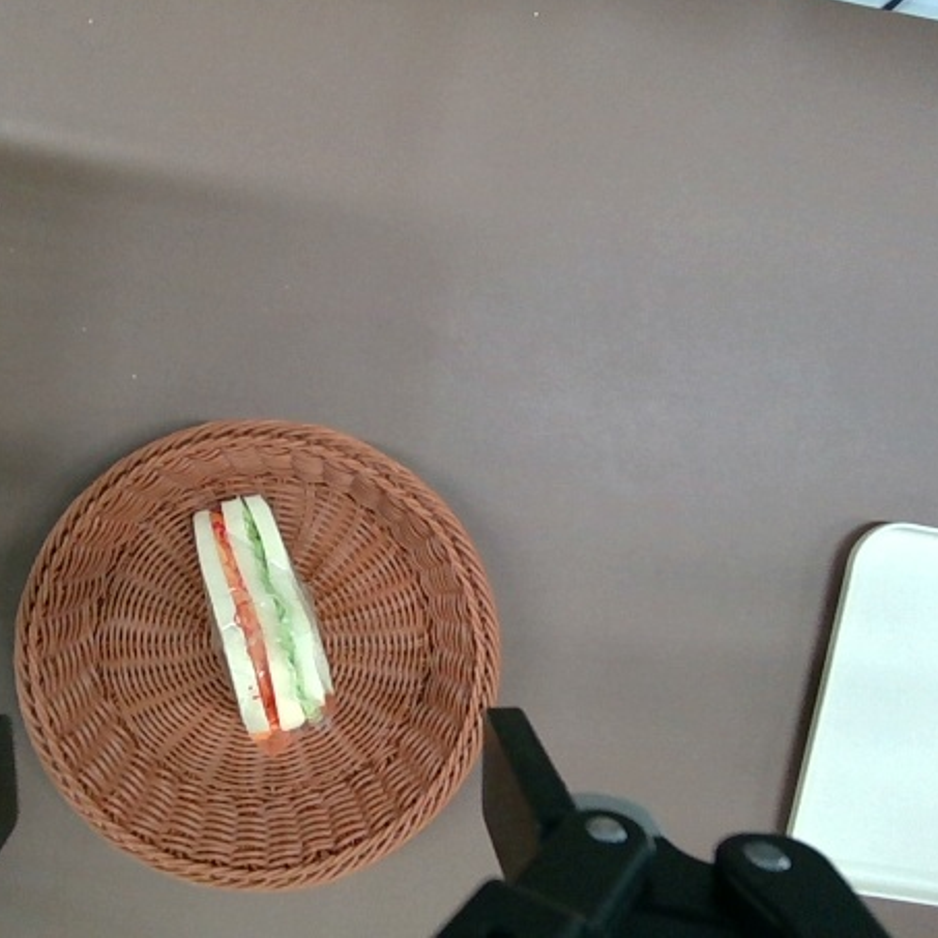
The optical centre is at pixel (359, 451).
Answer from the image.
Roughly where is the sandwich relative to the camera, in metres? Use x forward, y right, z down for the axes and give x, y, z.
(0.448, -0.053, 0.093)
